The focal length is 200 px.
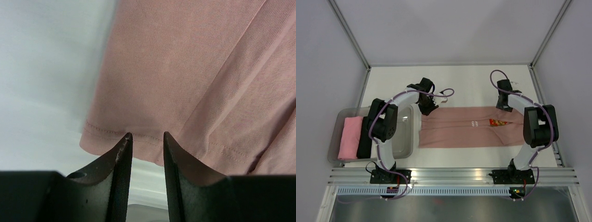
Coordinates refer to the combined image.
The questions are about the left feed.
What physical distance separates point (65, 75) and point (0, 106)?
6.4 centimetres

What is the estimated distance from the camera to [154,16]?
12.2 centimetres

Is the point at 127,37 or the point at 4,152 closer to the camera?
the point at 127,37

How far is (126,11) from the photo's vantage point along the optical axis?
121 millimetres

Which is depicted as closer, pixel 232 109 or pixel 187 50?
pixel 187 50

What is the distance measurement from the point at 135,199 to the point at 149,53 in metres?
0.157

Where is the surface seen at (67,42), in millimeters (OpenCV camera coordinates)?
(-53, -45, 132)

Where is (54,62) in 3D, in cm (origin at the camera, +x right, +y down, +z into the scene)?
(-6.5, -3.4, 13.9)

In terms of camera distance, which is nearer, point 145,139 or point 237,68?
point 237,68

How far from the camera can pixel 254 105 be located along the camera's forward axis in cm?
15.0

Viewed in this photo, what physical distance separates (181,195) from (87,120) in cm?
11.9

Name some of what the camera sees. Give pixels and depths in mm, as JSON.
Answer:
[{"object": "t-shirt", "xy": [197, 63], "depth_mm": 136}]

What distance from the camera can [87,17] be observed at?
12.3 centimetres

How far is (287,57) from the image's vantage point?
0.428 ft

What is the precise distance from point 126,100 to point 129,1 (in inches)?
2.61

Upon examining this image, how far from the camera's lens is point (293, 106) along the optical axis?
0.488 ft

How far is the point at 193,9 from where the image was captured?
11.9cm

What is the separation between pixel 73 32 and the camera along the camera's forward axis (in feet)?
0.420
